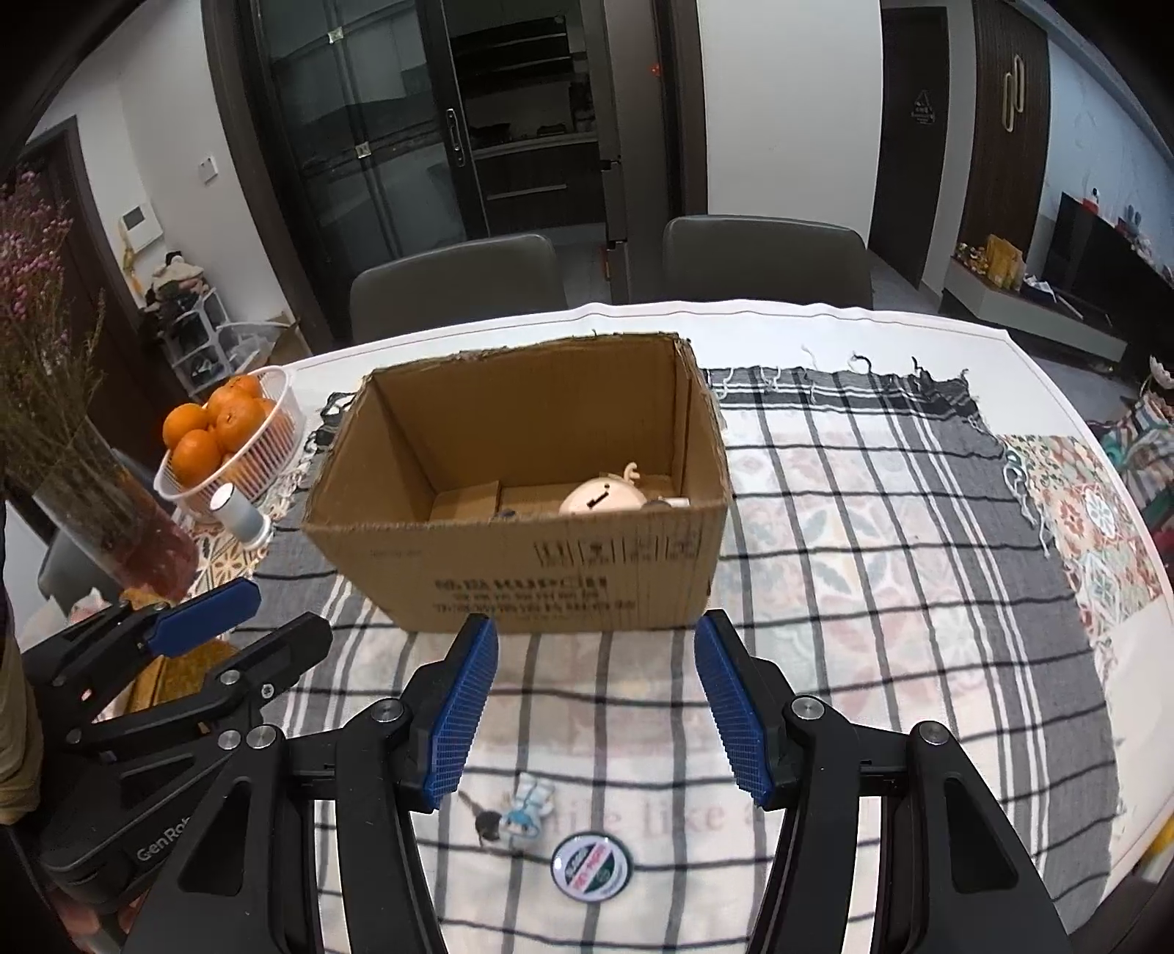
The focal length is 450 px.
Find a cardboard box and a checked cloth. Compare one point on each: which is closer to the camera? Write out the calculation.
Cardboard box: pixel (446, 445), depth ≈ 36.2 cm
Checked cloth: pixel (882, 564), depth ≈ 32.1 cm
Depths: 32.1 < 36.2
Answer: checked cloth
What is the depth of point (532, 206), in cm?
274.7
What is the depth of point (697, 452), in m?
0.279
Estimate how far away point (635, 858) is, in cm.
21.7
